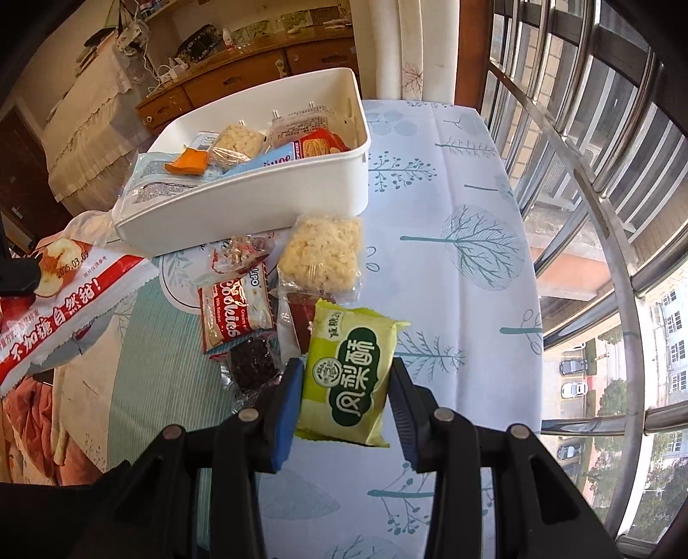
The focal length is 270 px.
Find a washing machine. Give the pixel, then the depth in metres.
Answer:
This image doesn't seem to have a washing machine in it.
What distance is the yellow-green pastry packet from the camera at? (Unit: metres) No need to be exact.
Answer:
0.11 m.
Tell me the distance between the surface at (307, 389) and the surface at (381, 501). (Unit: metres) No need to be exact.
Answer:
0.13 m.
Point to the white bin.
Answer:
(258, 211)
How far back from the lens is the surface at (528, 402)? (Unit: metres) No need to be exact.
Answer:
0.17 m.
